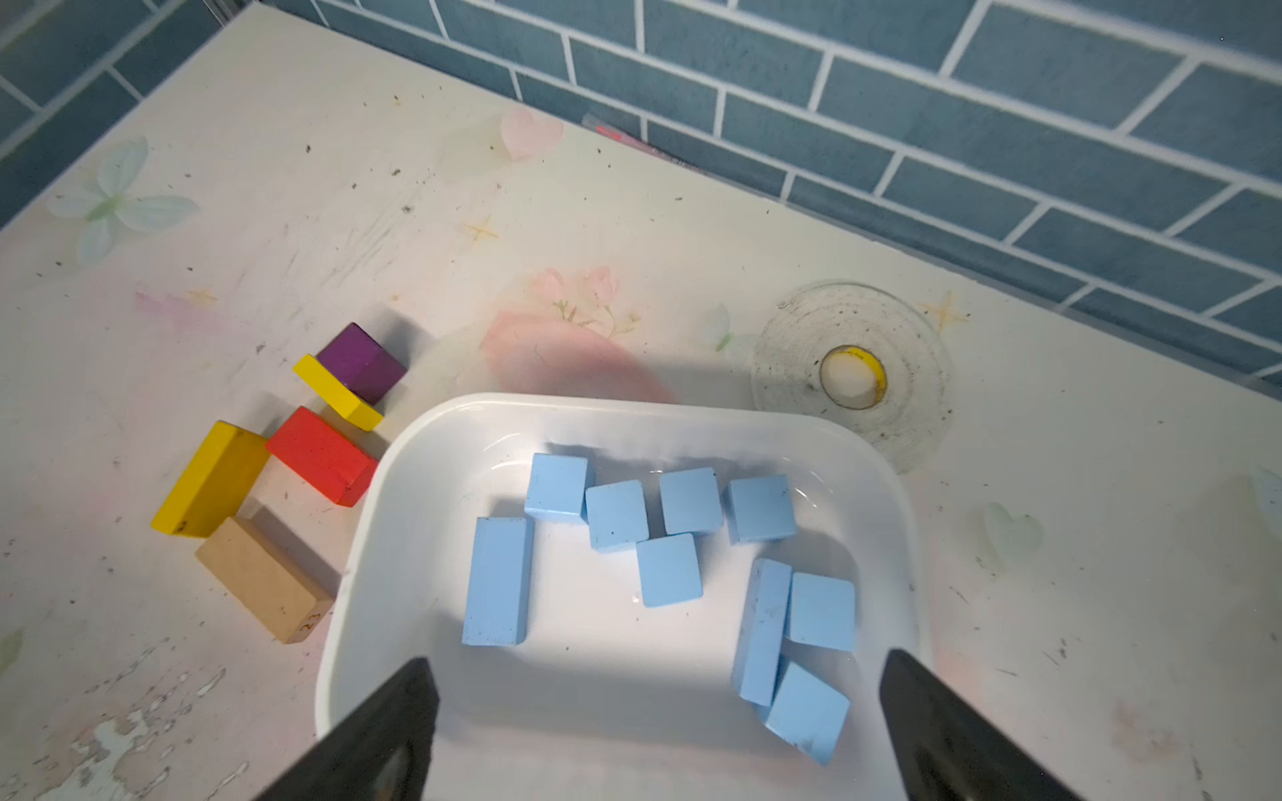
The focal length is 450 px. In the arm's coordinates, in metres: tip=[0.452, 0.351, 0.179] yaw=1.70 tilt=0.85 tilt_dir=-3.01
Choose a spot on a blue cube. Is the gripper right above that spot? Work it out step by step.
Blue cube: pixel (505, 535)
Where the gripper would land: (652, 636)
Gap right in the image ≈ -0.080 m
Gap up in the image ≈ 0.047 m
Image right, in the arm's axes = (cos(yaw), sin(yaw)) = (cos(1.70), sin(1.70)) = (-0.129, 0.992)
Image up, in the arm's axes = (-sin(yaw), cos(yaw)) = (-0.992, -0.129)
Move = gap right · image right + gap up · image up = -0.080 · (-0.129, 0.992) + 0.047 · (-0.992, -0.129) = (-0.036, -0.085) m
Target = tip + move = (0.452, 0.351) + (-0.036, -0.085) = (0.416, 0.266) m
Length of the move = √((-0.036)² + (-0.085)²) = 0.092 m
Lined up (within 0.02 m)? 0.092 ≥ 0.02, so no
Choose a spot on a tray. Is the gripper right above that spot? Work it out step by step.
Tray: pixel (598, 710)
Where the gripper would land: (652, 636)
Gap right in the image ≈ -0.028 m
Gap up in the image ≈ -0.033 m
Image right, in the arm's axes = (cos(yaw), sin(yaw)) = (cos(1.70), sin(1.70)) = (-0.129, 0.992)
Image up, in the arm's axes = (-sin(yaw), cos(yaw)) = (-0.992, -0.129)
Move = gap right · image right + gap up · image up = -0.028 · (-0.129, 0.992) + (-0.033) · (-0.992, -0.129) = (0.036, -0.024) m
Target = tip + move = (0.452, 0.351) + (0.036, -0.024) = (0.488, 0.327) m
Length of the move = √(0.036² + (-0.024)²) = 0.043 m
Lined up (within 0.02 m)? 0.043 ≥ 0.02, so no
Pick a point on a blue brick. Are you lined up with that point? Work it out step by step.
Blue brick: pixel (1124, 185)
Where the gripper would land: (652, 636)
Gap right in the image ≈ 0.265 m
Gap up in the image ≈ 0.220 m
Image right, in the arm's axes = (cos(yaw), sin(yaw)) = (cos(1.70), sin(1.70)) = (-0.129, 0.992)
Image up, in the arm's axes = (-sin(yaw), cos(yaw)) = (-0.992, -0.129)
Move = gap right · image right + gap up · image up = 0.265 · (-0.129, 0.992) + 0.220 · (-0.992, -0.129) = (-0.252, 0.234) m
Target = tip + move = (0.452, 0.351) + (-0.252, 0.234) = (0.200, 0.585) m
Length of the move = √((-0.252)² + 0.234²) = 0.344 m
Lined up (within 0.02 m)? 0.344 ≥ 0.02, so no
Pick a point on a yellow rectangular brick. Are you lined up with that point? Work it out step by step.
Yellow rectangular brick: pixel (229, 460)
Where the gripper would land: (652, 636)
Gap right in the image ≈ -0.240 m
Gap up in the image ≈ 0.085 m
Image right, in the arm's axes = (cos(yaw), sin(yaw)) = (cos(1.70), sin(1.70)) = (-0.129, 0.992)
Image up, in the arm's axes = (-sin(yaw), cos(yaw)) = (-0.992, -0.129)
Move = gap right · image right + gap up · image up = -0.240 · (-0.129, 0.992) + 0.085 · (-0.992, -0.129) = (-0.053, -0.249) m
Target = tip + move = (0.452, 0.351) + (-0.053, -0.249) = (0.399, 0.102) m
Length of the move = √((-0.053)² + (-0.249)²) = 0.255 m
Lined up (within 0.02 m)? 0.255 ≥ 0.02, so no
